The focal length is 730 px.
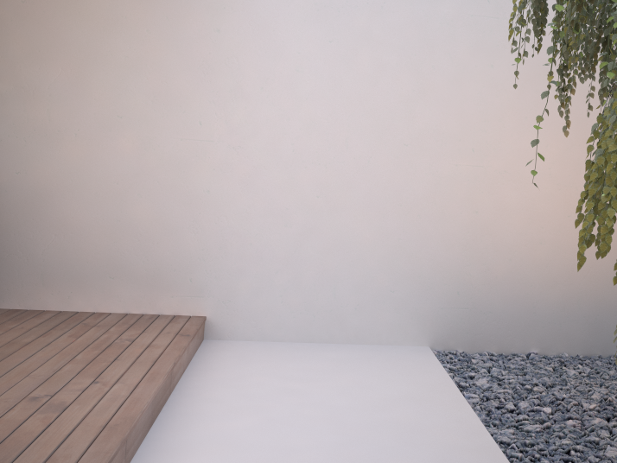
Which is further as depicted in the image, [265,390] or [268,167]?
[268,167]

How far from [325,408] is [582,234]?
189 centimetres

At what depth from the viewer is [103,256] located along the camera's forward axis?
4.36 m

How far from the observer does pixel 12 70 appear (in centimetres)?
427

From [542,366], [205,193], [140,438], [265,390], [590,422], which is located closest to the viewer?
[140,438]

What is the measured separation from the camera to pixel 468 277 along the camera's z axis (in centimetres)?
437

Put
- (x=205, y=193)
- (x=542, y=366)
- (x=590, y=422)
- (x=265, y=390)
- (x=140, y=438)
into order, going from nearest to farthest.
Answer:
(x=140, y=438) < (x=590, y=422) < (x=265, y=390) < (x=542, y=366) < (x=205, y=193)

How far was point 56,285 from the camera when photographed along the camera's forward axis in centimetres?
437

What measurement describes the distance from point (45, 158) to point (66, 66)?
49 centimetres

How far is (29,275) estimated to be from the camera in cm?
436

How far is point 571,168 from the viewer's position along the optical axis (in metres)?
4.32

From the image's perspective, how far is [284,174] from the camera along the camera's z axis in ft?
14.2

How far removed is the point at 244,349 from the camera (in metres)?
4.20

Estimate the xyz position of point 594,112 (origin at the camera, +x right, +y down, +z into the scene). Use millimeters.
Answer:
(1741, -750, 4291)

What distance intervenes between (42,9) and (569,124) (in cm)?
297

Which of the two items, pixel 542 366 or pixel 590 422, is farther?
pixel 542 366

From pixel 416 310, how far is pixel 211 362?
124 cm

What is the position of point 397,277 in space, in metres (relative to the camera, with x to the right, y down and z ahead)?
(0.53, 0.28, 4.37)

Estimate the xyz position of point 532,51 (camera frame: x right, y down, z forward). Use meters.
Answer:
(1.31, -1.09, 4.26)

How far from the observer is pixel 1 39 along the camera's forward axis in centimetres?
426

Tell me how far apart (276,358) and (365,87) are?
160cm

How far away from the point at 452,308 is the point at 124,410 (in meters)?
2.25

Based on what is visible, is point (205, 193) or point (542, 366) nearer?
point (542, 366)
